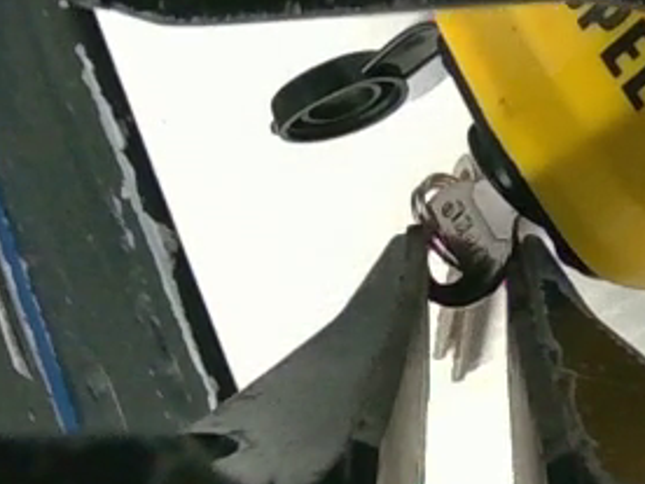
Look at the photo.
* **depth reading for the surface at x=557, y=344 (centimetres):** 9.8
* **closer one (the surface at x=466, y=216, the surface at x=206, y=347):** surface at x=466, y=216
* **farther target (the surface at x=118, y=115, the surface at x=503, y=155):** surface at x=118, y=115
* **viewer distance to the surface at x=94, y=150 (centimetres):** 25.8
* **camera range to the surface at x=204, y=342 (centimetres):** 24.1
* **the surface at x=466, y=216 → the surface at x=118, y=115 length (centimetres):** 12.8
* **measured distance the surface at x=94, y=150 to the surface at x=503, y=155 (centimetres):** 15.2
